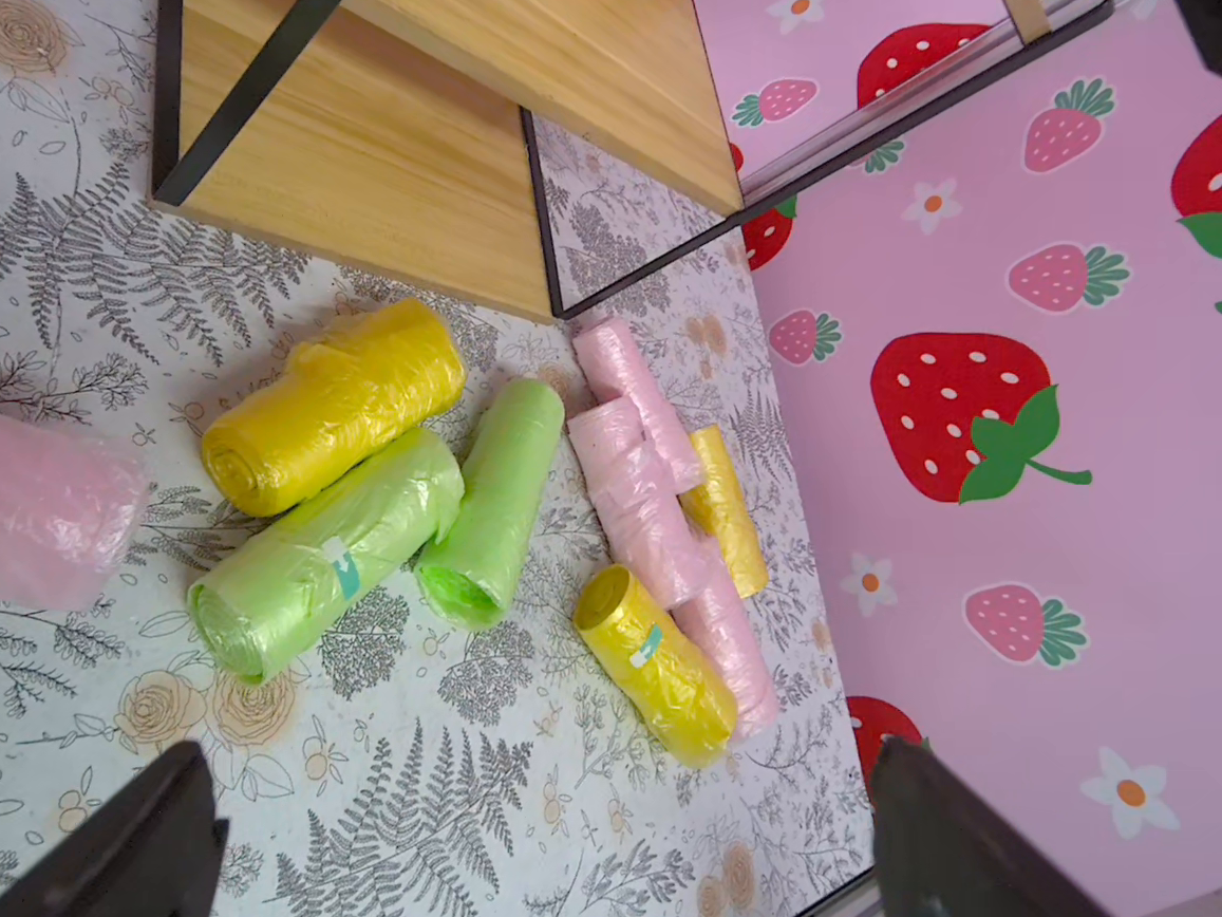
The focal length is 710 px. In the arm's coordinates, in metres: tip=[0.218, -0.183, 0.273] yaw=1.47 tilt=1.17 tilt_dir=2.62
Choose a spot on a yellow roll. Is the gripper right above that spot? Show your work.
Yellow roll: pixel (374, 378)
Where the gripper would land: (57, 795)
Gap right in the image ~ 0.079 m
Gap up in the image ~ 0.175 m
Image right, in the arm's axes = (cos(yaw), sin(yaw)) = (cos(1.47), sin(1.47)) = (0.101, 0.995)
Image up, in the arm's axes = (-sin(yaw), cos(yaw)) = (-0.995, 0.101)
Move = gap right * image right + gap up * image up = 0.079 * (0.101, 0.995) + 0.175 * (-0.995, 0.101) = (-0.166, 0.096) m
Target = tip + move = (0.218, -0.183) + (-0.166, 0.096) = (0.052, -0.087) m
Length of the move = sqrt((-0.166)**2 + 0.096**2) = 0.192 m
Lined up (within 0.02 m)? 0.192 >= 0.02, so no
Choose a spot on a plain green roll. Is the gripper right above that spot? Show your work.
Plain green roll: pixel (472, 563)
Where the gripper would land: (57, 795)
Gap right in the image ~ 0.156 m
Gap up in the image ~ 0.102 m
Image right, in the arm's axes = (cos(yaw), sin(yaw)) = (cos(1.47), sin(1.47)) = (0.101, 0.995)
Image up, in the arm's axes = (-sin(yaw), cos(yaw)) = (-0.995, 0.101)
Move = gap right * image right + gap up * image up = 0.156 * (0.101, 0.995) + 0.102 * (-0.995, 0.101) = (-0.086, 0.166) m
Target = tip + move = (0.218, -0.183) + (-0.086, 0.166) = (0.132, -0.017) m
Length of the move = sqrt((-0.086)**2 + 0.166**2) = 0.187 m
Lined up (within 0.02 m)? 0.187 >= 0.02, so no
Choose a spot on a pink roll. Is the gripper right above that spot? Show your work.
Pink roll: pixel (606, 348)
Where the gripper would land: (57, 795)
Gap right in the image ~ 0.269 m
Gap up in the image ~ 0.275 m
Image right, in the arm's axes = (cos(yaw), sin(yaw)) = (cos(1.47), sin(1.47)) = (0.101, 0.995)
Image up, in the arm's axes = (-sin(yaw), cos(yaw)) = (-0.995, 0.101)
Move = gap right * image right + gap up * image up = 0.269 * (0.101, 0.995) + 0.275 * (-0.995, 0.101) = (-0.246, 0.295) m
Target = tip + move = (0.218, -0.183) + (-0.246, 0.295) = (-0.028, 0.112) m
Length of the move = sqrt((-0.246)**2 + 0.295**2) = 0.384 m
Lined up (within 0.02 m)? 0.384 >= 0.02, so no
